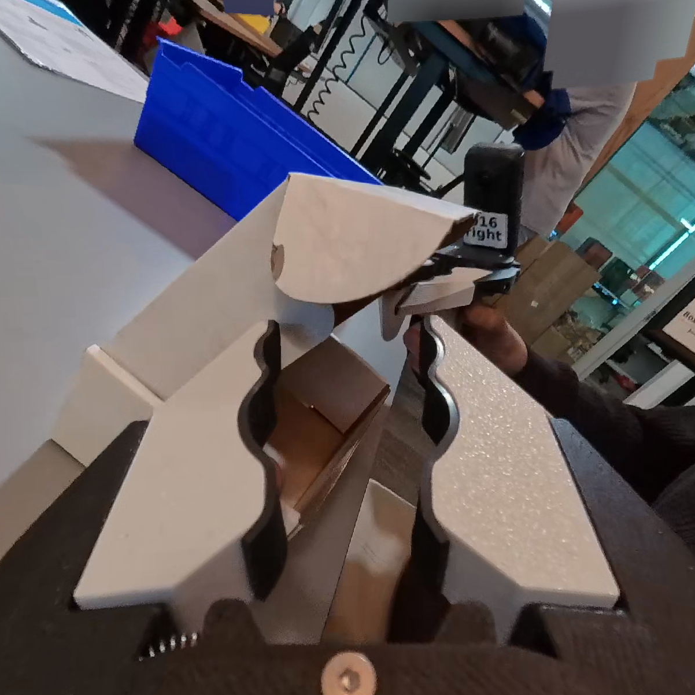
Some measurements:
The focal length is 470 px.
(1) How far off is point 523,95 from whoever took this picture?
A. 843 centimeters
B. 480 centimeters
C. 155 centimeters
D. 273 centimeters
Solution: C. 155 centimeters
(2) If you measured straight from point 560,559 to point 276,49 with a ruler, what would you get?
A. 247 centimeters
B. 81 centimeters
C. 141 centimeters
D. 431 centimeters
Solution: D. 431 centimeters
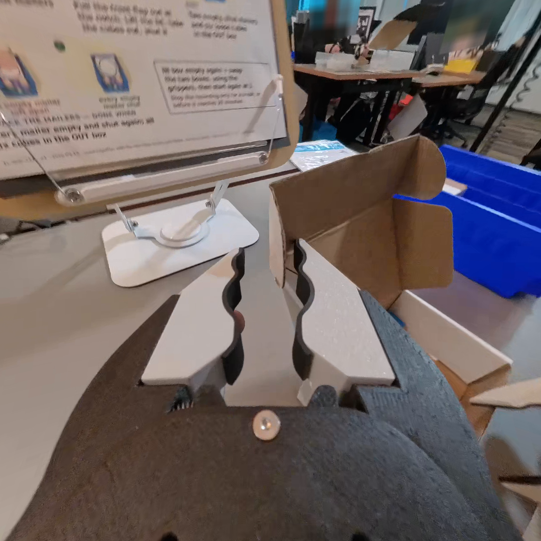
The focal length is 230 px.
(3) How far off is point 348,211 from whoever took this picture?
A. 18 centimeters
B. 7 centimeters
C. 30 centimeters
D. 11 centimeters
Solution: A. 18 centimeters
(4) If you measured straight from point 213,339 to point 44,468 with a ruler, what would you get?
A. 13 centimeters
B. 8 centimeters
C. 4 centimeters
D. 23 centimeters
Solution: D. 23 centimeters
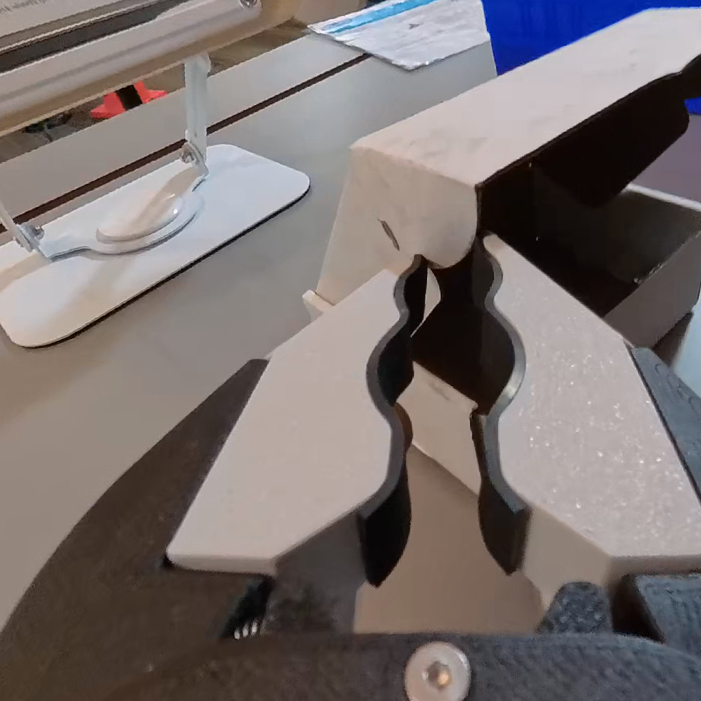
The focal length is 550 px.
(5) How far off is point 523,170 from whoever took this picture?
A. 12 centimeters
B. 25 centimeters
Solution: B. 25 centimeters
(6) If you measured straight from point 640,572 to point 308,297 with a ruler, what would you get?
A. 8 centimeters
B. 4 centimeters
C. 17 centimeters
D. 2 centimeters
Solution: C. 17 centimeters
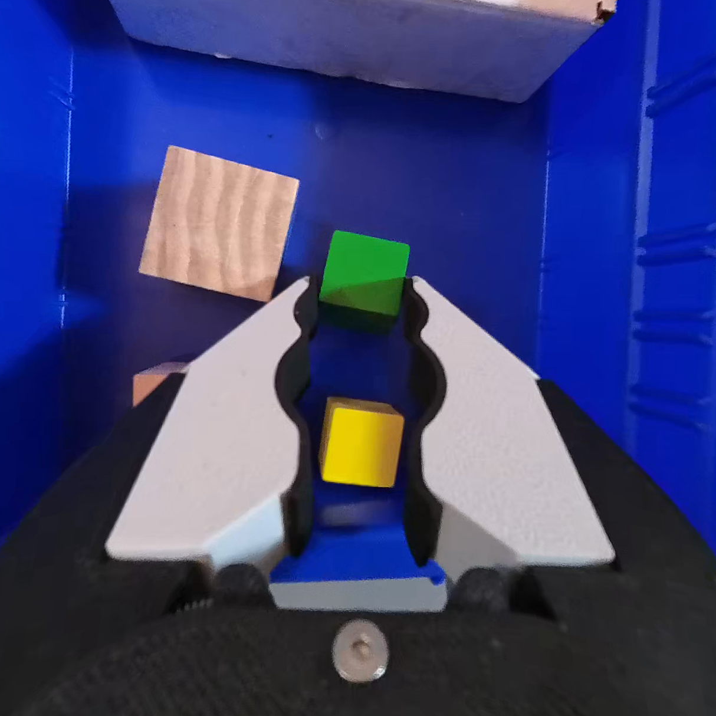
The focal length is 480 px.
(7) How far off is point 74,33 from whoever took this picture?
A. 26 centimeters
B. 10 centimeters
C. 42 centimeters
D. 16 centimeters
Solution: D. 16 centimeters
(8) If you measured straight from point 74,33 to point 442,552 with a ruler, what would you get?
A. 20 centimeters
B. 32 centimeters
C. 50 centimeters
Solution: A. 20 centimeters
